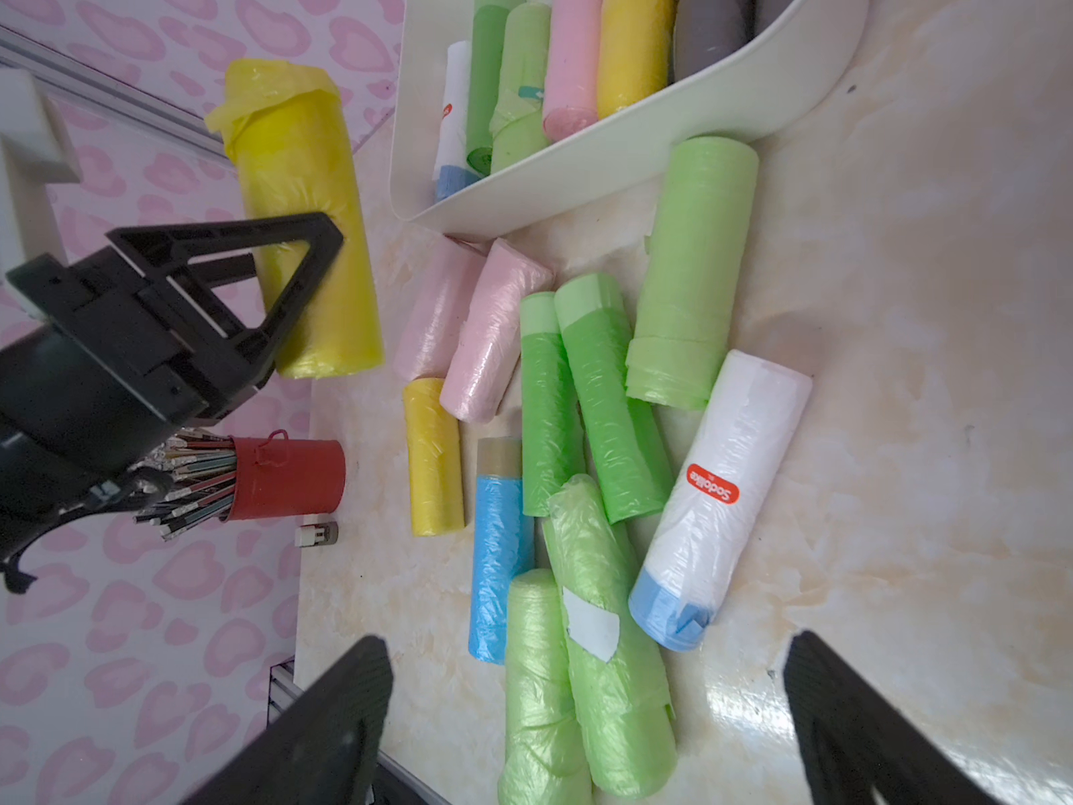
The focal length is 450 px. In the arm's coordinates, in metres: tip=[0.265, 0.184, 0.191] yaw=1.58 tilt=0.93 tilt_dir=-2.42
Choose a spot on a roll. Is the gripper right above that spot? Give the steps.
Roll: at (304, 172)
Spot straight below the gripper: (814, 568)
Gap right in the picture ≈ -0.148 m
Gap up in the picture ≈ 0.165 m
Picture right, in the arm's axes = (cos(yaw), sin(yaw)) = (cos(1.58), sin(1.58)) = (-0.009, 1.000)
Picture up, in the arm's axes = (-sin(yaw), cos(yaw)) = (-1.000, -0.009)
Move = gap right · picture right + gap up · picture up = -0.148 · (-0.009, 1.000) + 0.165 · (-1.000, -0.009) = (-0.164, -0.149) m
Target = tip + move = (0.265, 0.184) + (-0.164, -0.149) = (0.101, 0.035) m
Length of the move = √((-0.164)² + (-0.149)²) = 0.222 m
Lined up (within 0.02 m)? 0.222 ≥ 0.02, so no
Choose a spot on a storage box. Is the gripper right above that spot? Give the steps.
Storage box: at (637, 152)
Spot straight below the gripper: (814, 568)
Gap right in the picture ≈ -0.065 m
Gap up in the picture ≈ 0.220 m
Picture right, in the arm's axes = (cos(yaw), sin(yaw)) = (cos(1.58), sin(1.58)) = (-0.009, 1.000)
Picture up, in the arm's axes = (-sin(yaw), cos(yaw)) = (-1.000, -0.009)
Move = gap right · picture right + gap up · picture up = -0.065 · (-0.009, 1.000) + 0.220 · (-1.000, -0.009) = (-0.219, -0.067) m
Target = tip + move = (0.265, 0.184) + (-0.219, -0.067) = (0.046, 0.117) m
Length of the move = √((-0.219)² + (-0.067)²) = 0.229 m
Lined up (within 0.02 m)? 0.229 ≥ 0.02, so no
